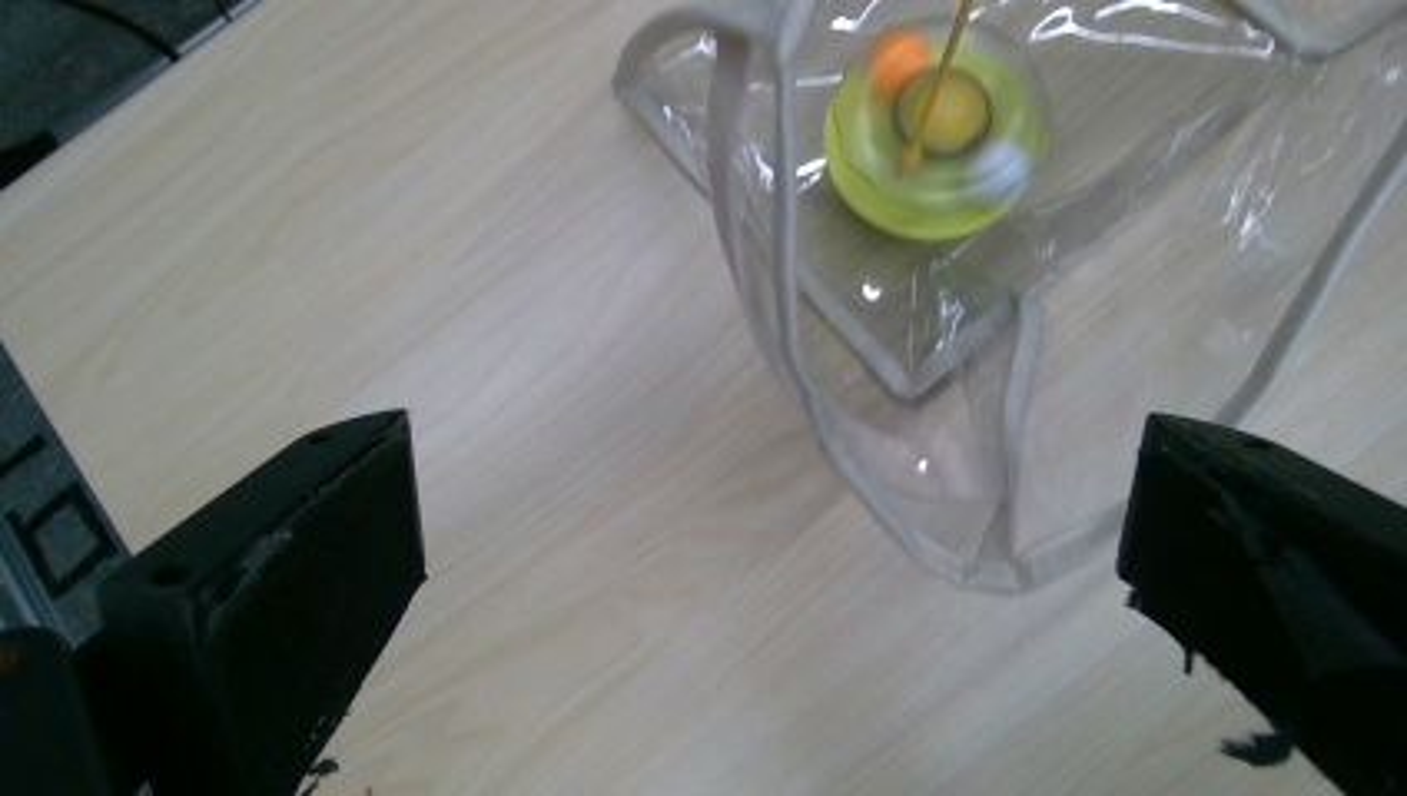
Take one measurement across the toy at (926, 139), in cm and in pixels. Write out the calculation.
True span ≈ 8.8 cm
Edge pixels: (855, 211), (1014, 51)
Apparent span = √((1014 - 855)² + (211 - 51)²) = 226 px
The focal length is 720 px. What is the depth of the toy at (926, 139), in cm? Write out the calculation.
Distance from the camera = focal length · true span / apparent span = 720 · 8.8 / 226 = 28.0 cm
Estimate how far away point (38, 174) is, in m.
0.364
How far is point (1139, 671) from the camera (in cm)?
30.4
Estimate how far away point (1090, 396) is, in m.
0.318
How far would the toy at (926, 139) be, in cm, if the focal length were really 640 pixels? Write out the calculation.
Distance from the camera = focal length · true span / apparent span = 640 · 8.8 / 226 = 24.9 cm
